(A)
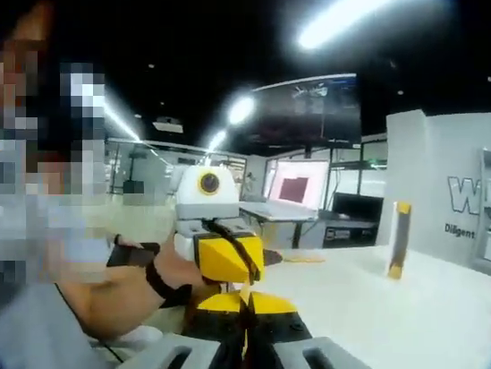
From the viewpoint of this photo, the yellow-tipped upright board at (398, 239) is 0.43 meters away.
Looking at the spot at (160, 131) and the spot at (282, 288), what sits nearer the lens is the spot at (282, 288).
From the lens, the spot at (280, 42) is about 1.75 meters away.
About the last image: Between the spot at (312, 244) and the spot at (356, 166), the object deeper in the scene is the spot at (356, 166).
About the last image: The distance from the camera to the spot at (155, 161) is 4.82 meters.
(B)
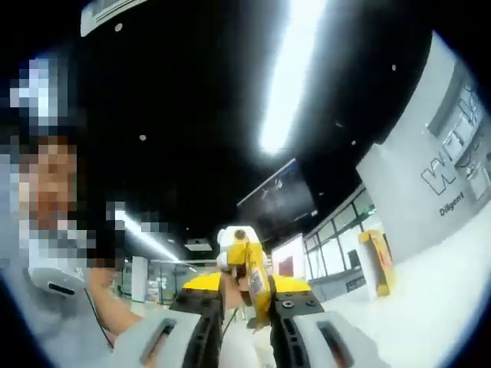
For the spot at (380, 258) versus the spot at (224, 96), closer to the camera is the spot at (380, 258).
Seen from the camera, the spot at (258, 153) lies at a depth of 2.37 meters.
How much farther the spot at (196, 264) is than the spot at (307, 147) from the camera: 2.79 meters.
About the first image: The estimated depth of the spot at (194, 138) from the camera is 5.22 meters.
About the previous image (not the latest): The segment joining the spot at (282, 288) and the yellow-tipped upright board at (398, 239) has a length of 0.41 meters.
